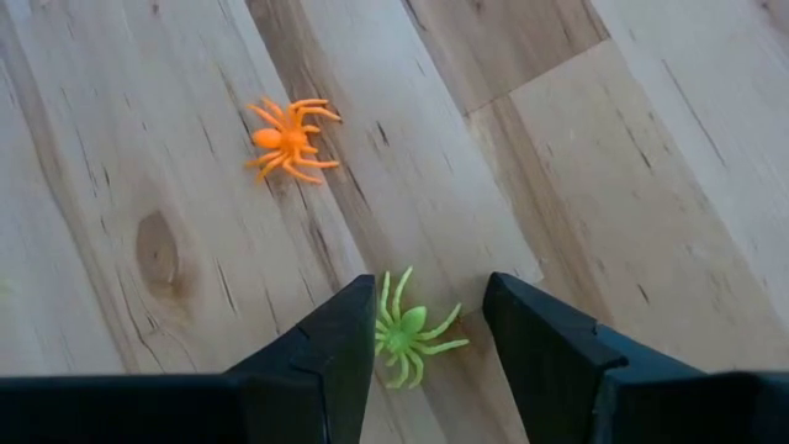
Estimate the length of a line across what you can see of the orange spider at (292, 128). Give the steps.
True size ~ 1.7 cm
Endpoints: (292, 172), (293, 102)
Size in the image = sqrt((293 - 292)**2 + (172 - 102)**2) = 70 px
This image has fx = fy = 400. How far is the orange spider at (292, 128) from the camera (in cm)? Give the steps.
Depth = focal length * true size / size in the image = 400 * 1.7 / 70 = 9.7 cm
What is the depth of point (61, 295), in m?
0.12
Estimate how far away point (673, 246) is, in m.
0.08
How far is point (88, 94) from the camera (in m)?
0.11
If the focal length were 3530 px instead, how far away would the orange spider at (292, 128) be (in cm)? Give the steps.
Depth = focal length * true size / size in the image = 3530 * 1.7 / 70 = 85.7 cm
